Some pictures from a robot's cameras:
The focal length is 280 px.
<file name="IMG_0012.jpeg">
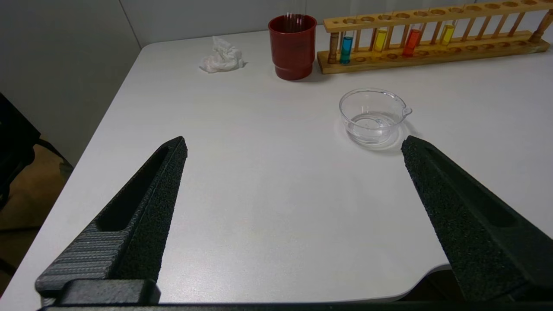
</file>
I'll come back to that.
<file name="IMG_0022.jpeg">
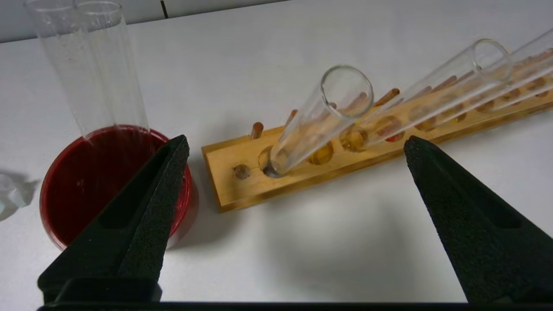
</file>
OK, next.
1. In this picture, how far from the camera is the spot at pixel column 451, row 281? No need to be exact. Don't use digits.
two hundred sixty-four millimetres
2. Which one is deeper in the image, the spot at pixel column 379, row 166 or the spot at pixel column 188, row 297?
the spot at pixel column 379, row 166
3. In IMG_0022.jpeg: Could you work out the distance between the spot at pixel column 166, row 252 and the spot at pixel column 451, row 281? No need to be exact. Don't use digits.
two hundred sixty-six millimetres
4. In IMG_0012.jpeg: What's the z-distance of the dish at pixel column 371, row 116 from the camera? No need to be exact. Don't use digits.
four hundred thirteen millimetres
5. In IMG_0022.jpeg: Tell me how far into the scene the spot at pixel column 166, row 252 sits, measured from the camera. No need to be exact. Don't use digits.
two hundred thirty-seven millimetres
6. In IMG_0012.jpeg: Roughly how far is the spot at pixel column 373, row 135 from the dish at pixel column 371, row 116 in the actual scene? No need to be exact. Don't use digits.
forty-one millimetres
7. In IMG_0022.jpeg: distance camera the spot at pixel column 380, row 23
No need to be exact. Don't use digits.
three hundred forty-seven millimetres
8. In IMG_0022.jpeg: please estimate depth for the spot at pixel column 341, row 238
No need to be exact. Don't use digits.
two hundred sixty-two millimetres
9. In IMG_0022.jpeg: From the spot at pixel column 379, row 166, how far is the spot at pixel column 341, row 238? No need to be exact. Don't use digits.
eighty-six millimetres
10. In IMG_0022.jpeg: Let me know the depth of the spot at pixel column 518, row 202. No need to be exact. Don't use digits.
three hundred millimetres
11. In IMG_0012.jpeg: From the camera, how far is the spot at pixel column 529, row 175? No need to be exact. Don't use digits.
three hundred twenty-one millimetres
